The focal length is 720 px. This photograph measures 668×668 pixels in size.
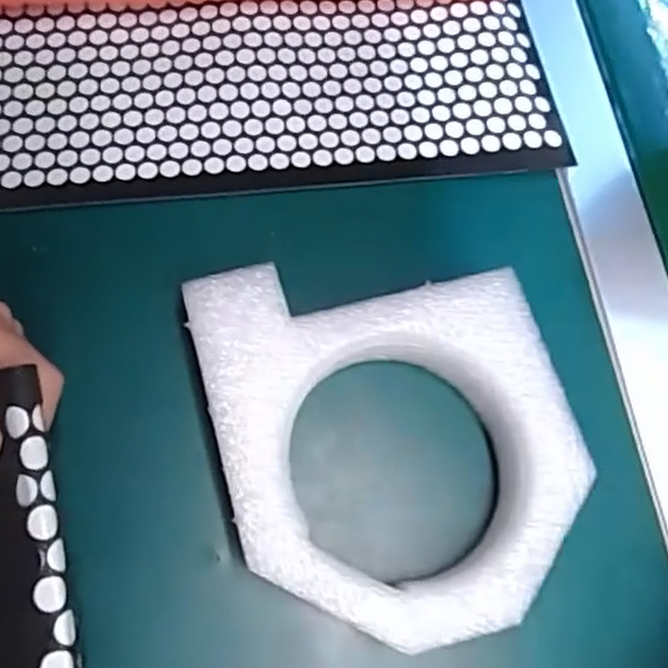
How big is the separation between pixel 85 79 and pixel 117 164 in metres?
0.05

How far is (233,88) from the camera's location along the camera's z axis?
1.245 feet

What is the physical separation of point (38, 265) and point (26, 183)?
0.04 metres

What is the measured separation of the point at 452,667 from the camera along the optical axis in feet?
1.05

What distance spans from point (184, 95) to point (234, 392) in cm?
17.2

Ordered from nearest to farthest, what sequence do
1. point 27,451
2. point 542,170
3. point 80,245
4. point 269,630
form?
point 27,451 → point 269,630 → point 80,245 → point 542,170

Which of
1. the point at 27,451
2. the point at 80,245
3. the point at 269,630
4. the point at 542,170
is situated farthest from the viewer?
the point at 542,170

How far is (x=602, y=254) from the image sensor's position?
534 millimetres

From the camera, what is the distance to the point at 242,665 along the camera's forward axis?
12.25 inches

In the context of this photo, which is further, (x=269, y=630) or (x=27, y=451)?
(x=269, y=630)

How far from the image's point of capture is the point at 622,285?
53.7 cm

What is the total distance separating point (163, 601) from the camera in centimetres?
31.4

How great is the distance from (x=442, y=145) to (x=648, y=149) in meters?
0.15

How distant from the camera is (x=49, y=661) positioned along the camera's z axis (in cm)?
22.6

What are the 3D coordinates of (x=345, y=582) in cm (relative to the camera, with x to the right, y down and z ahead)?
(0.4, 9.5, 29.1)

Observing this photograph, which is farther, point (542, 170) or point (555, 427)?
point (542, 170)

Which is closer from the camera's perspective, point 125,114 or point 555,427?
point 555,427

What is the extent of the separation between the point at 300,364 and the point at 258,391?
0.84 inches

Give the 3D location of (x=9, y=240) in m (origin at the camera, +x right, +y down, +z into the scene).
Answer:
(-0.161, -0.046, 0.345)

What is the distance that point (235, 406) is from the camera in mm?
303

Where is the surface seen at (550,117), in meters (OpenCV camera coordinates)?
(0.119, -0.120, 0.402)

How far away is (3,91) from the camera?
0.37 meters

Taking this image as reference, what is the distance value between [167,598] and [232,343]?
0.368 feet
